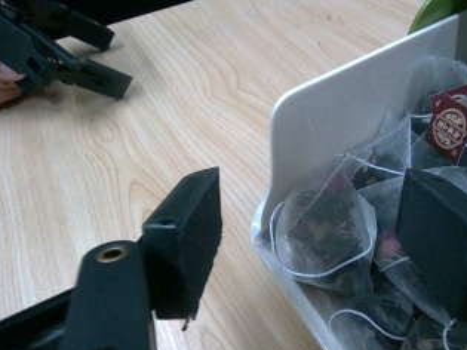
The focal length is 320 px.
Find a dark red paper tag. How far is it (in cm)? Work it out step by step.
Pixel: (454, 122)
Edge pixels: (438, 150), (461, 106)
Apparent span = sqrt((461 - 438)^2 + (150 - 106)^2) = 50 px
Actual span ≈ 1.8 cm
Distance from the camera = focal length * actual span / apparent span = 320 * 1.8 / 50 = 11.5 cm
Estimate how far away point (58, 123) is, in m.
0.27
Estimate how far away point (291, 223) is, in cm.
12.0
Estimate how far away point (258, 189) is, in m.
0.23
